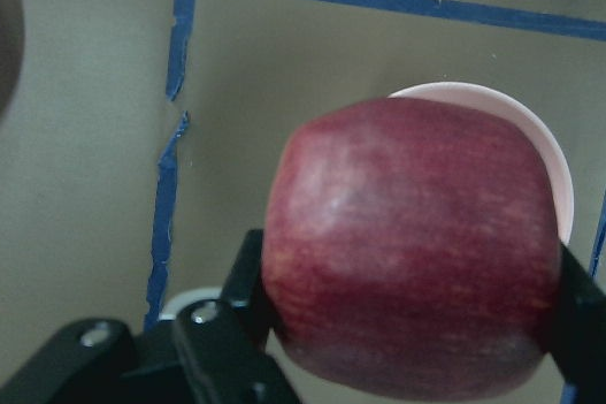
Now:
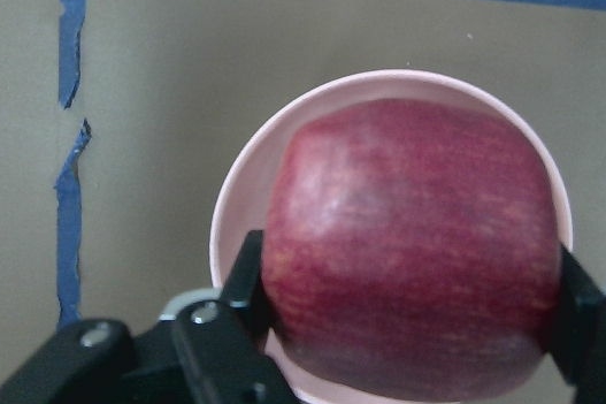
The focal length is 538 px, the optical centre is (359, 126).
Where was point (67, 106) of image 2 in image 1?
[173, 99]
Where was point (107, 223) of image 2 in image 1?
[198, 196]
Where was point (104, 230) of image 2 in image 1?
[195, 202]
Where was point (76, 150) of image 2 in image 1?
[178, 135]
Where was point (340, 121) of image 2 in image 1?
moved
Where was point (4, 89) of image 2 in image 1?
[122, 84]
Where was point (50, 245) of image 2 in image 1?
[150, 213]
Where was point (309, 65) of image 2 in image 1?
[368, 74]
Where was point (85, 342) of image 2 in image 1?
on the gripper
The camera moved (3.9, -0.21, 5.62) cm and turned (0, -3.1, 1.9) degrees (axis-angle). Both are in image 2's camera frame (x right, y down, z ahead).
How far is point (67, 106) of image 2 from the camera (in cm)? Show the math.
Match in image 1: (173, 99)
Lens distortion: small
With the camera's turn undone = (173, 99) rotated by (0, 3.1, -1.9) degrees = (204, 105)
Shift in x = 204 - 67 = 137 px
Pixels from centre = 204 - 359 = -155 px
Depth = (focal length * move right - pixels from centre * move ahead) / shift = (538 * 3.9 - (-155) * 5.62) / 137 = (2098.2 - (-871.1)) / 137 = 2969.3 / 137 = 21.7 cm
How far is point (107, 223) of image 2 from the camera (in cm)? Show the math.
Match in image 1: (198, 196)
Lens distortion: small
With the camera's turn undone = (198, 196) rotated by (0, 3.1, -1.9) degrees = (232, 200)
Shift in x = 232 - 107 = 125 px
Pixels from centre = 232 - 359 = -127 px
Depth = (focal length * move right - pixels from centre * move ahead) / shift = (538 * 3.9 - (-127) * 5.62) / 125 = (2098.2 - (-713.74)) / 125 = 2811.94 / 125 = 22.5 cm
